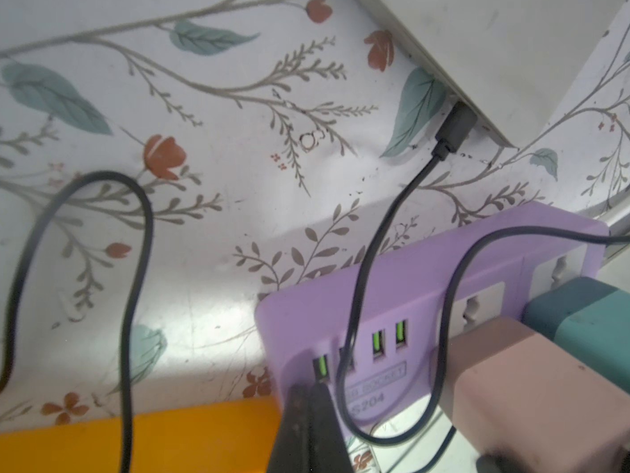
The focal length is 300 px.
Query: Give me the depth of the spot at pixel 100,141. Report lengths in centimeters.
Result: About 7.8 cm
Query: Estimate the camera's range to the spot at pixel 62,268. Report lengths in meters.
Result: About 0.085 m
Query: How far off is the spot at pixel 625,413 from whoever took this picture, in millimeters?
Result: About 87 mm
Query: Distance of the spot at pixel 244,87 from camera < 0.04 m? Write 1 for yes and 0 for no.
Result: 0
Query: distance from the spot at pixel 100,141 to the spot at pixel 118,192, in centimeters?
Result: About 1.3 cm
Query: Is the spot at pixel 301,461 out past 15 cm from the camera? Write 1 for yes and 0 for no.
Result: 0
